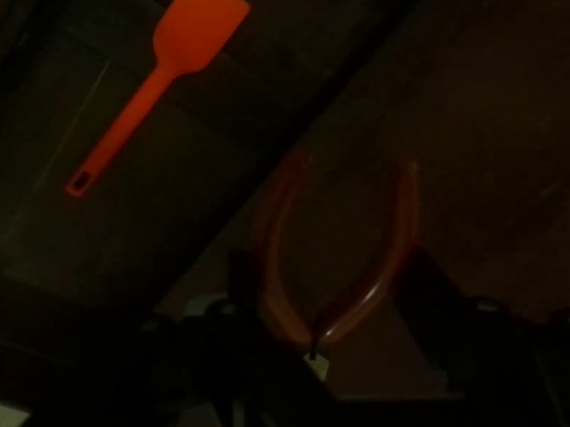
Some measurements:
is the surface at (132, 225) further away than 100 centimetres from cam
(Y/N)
N.
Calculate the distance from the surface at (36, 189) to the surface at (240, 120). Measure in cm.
Best guess: 22.6 centimetres.
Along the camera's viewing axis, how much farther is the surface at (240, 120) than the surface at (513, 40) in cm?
That's about 17.8 centimetres.
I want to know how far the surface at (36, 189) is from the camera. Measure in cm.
I'd estimate 52.5 centimetres.
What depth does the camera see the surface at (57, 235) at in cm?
56.5 centimetres.
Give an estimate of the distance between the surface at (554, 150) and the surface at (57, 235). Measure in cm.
~48.3 centimetres
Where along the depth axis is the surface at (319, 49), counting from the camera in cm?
The depth is 50.3 centimetres.
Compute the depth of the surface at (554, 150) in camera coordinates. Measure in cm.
33.8 centimetres.
